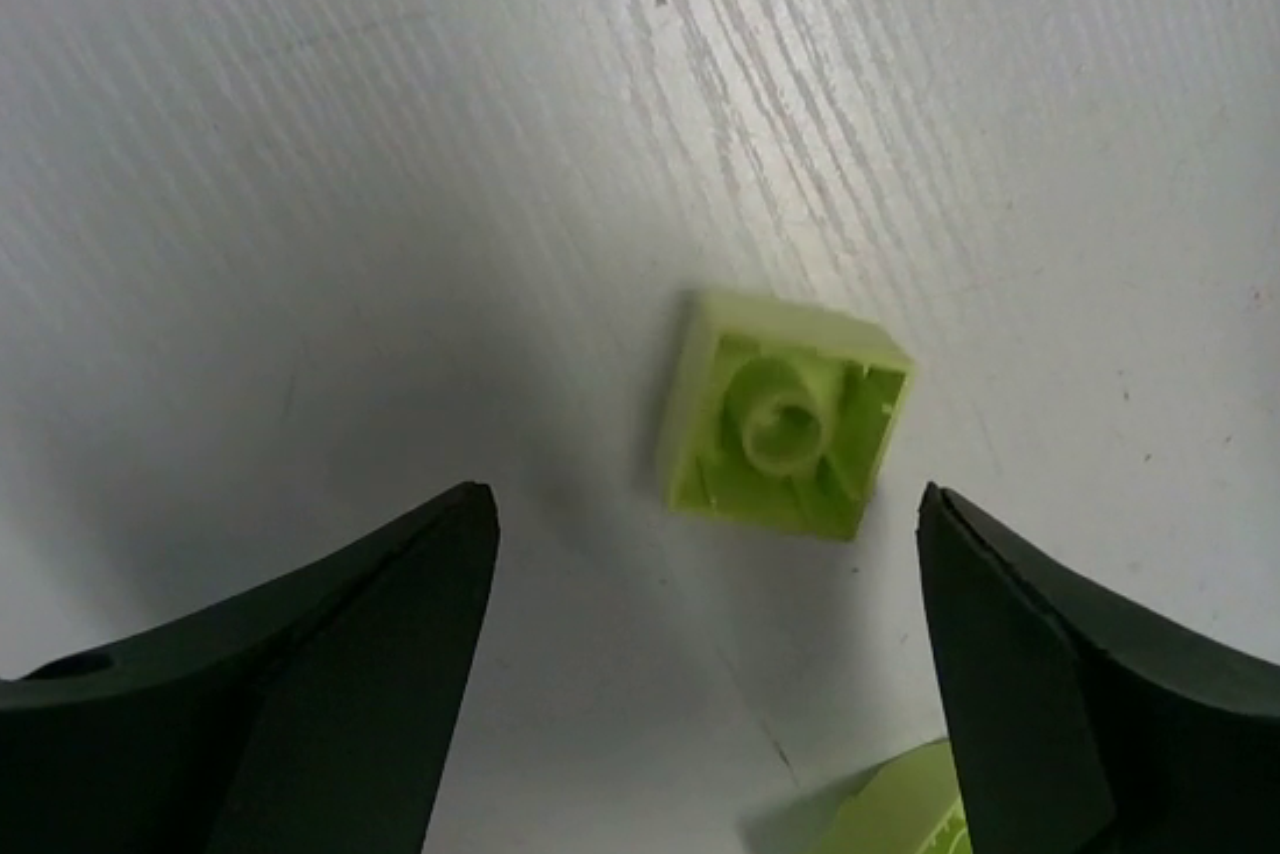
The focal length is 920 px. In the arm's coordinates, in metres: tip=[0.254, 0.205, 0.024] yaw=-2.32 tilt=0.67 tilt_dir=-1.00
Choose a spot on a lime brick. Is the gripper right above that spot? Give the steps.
Lime brick: pixel (787, 417)
Spot straight below the gripper: (704, 506)
Gap right in the picture ≈ 0.012 m
Gap up in the picture ≈ 0.017 m
Picture right, in the arm's axes = (cos(yaw), sin(yaw)) = (cos(-2.32), sin(-2.32)) = (-0.681, -0.732)
Picture up, in the arm's axes = (-sin(yaw), cos(yaw)) = (0.732, -0.681)
Move = gap right × picture right + gap up × picture up = 0.012 × (-0.681, -0.732) + 0.017 × (0.732, -0.681) = (0.004, -0.020) m
Target = tip + move = (0.254, 0.205) + (0.004, -0.020) = (0.258, 0.185) m
Distance to move = √(0.004² + (-0.020)²) = 0.02040 m
Lined up (within 0.02 m)? 0.02040 ≥ 0.02, so no
